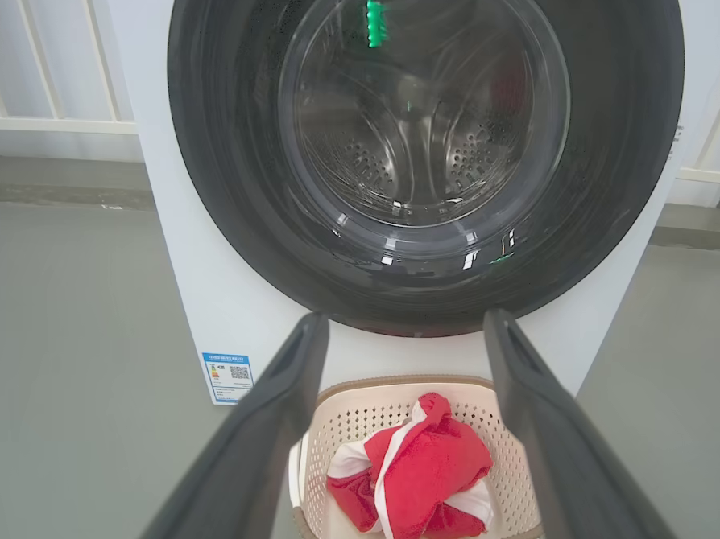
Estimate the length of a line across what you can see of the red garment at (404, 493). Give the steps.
True size: about 18.7 cm
Opposite edges: (355, 524), (484, 445)
Apparent size = sqrt((484 - 355)^2 + (524 - 445)^2) = 151 px
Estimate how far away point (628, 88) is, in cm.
35.7
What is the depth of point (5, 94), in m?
1.078
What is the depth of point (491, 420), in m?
0.540
